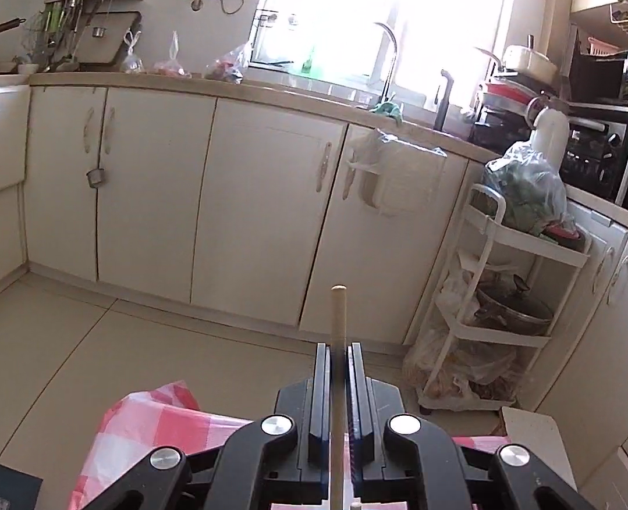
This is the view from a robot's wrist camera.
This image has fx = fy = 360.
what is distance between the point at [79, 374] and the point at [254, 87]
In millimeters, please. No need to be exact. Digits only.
934
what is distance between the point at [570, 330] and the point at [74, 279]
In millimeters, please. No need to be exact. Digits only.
1670
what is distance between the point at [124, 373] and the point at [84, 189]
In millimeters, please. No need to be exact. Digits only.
595
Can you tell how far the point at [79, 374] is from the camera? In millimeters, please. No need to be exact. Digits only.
815
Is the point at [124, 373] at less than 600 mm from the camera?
Nope
